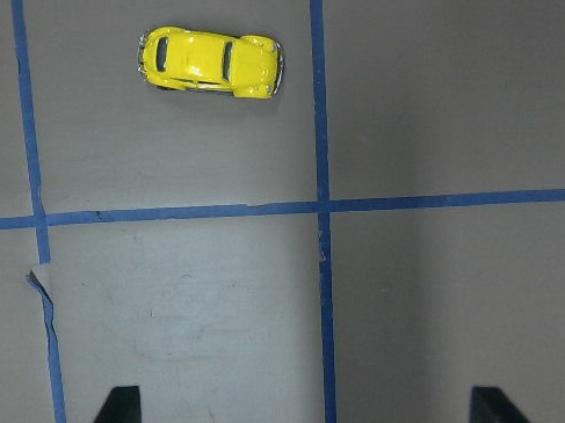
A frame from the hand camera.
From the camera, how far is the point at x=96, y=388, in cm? approx. 47.3 centimeters
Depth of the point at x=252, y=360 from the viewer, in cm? approx. 47.0 centimeters
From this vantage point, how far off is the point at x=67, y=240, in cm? approx. 45.4 centimeters
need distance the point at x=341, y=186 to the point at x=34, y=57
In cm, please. approx. 27.4 centimeters
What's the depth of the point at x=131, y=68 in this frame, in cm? approx. 43.5 centimeters
